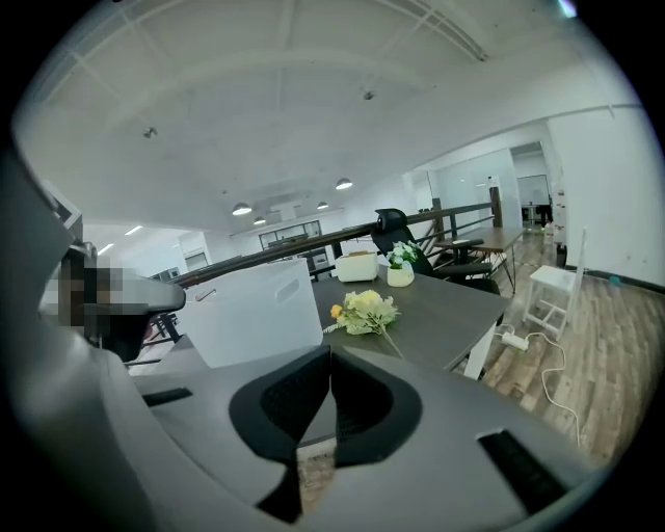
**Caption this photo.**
A gripper reaches toward a dark table with flowers in a bright office.

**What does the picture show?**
A fisheye view past black gripper jaws shows a dark table with yellow and white flowers and a white box, with office chairs, a white chair and a wood-look floor around it.

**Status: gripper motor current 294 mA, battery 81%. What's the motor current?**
The gripper motor current is 294 mA.

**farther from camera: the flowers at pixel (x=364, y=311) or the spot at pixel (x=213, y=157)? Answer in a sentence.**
From the camera's viewpoint, the farther of the flowers at pixel (x=364, y=311) and the spot at pixel (x=213, y=157) is the spot at pixel (x=213, y=157).

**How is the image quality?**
The scene is brightly lit but a bit soft, with fisheye distortion, dark corners and a pixelated patch on the left.

